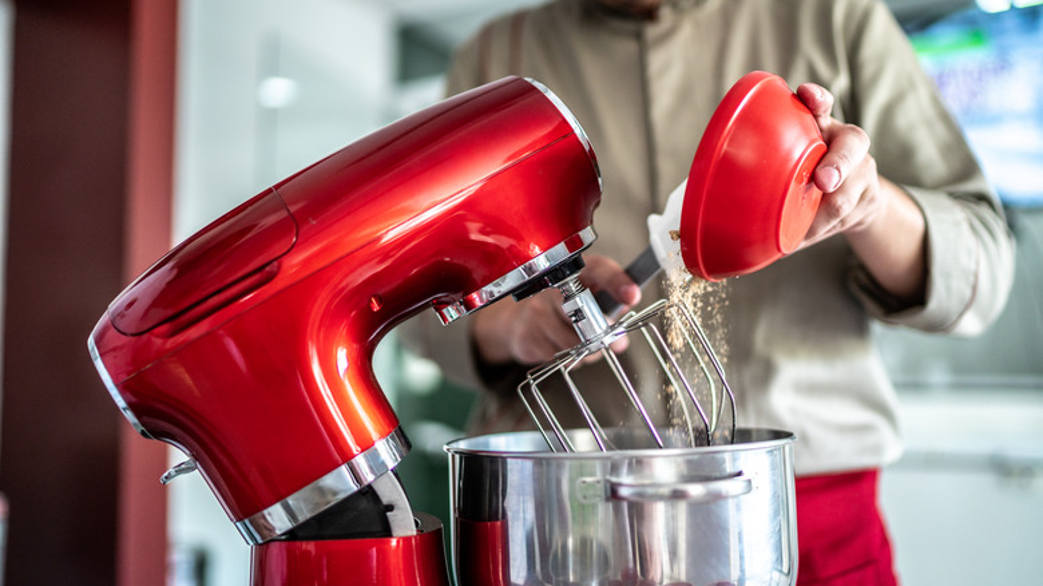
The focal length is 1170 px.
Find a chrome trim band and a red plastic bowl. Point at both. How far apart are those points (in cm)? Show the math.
Chrome trim band: at (325, 490), depth ≈ 75.6 cm
Red plastic bowl: at (752, 181), depth ≈ 72.2 cm
Offset in the image plane ≈ 33.4 cm
Depth offset = 75.6 - 72.2 = 3.4 cm
Distance = √(offset in the image plane² + depth offset²) = √(33.4² + 3.4²) = 33.6 cm
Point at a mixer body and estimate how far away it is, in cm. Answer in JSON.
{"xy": [334, 295], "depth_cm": 75.6}
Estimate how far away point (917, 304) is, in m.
1.001
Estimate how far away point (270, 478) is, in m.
0.754
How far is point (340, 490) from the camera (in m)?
0.757
